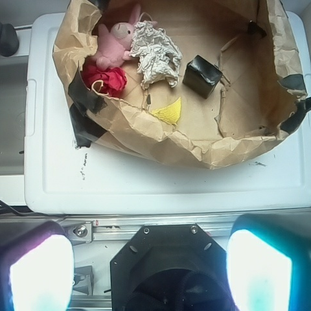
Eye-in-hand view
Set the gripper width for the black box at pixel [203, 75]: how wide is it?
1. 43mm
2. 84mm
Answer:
1
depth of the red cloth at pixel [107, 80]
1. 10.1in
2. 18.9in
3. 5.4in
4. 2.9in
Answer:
1
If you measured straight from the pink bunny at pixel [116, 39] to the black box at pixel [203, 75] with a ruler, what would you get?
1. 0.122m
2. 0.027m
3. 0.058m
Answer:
1
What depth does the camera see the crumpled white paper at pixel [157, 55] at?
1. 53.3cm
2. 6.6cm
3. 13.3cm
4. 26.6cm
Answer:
4
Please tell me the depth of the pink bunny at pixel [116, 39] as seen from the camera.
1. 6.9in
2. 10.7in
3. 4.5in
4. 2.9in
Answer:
2
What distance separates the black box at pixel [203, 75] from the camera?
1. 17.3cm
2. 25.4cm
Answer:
2
